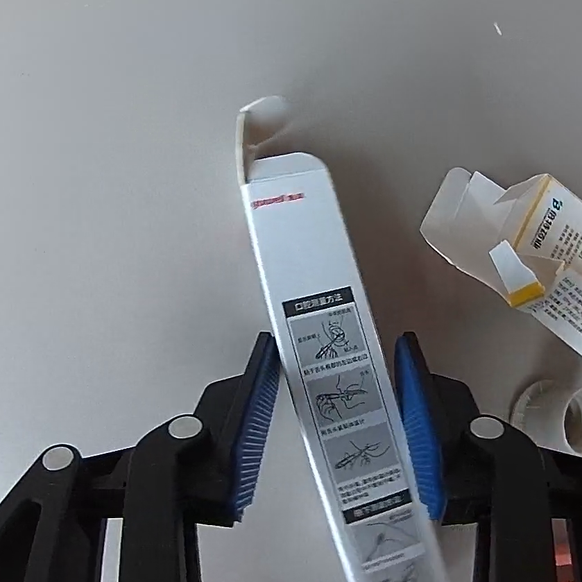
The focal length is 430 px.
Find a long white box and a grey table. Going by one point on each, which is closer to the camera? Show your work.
Long white box: pixel (310, 254), depth ~ 11.6 cm
Grey table: pixel (60, 88), depth ~ 13.8 cm
Comparison: 11.6 < 13.8
Closer to the camera: long white box
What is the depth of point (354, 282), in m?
0.115
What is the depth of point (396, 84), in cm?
17.6
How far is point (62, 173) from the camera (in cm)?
12.9
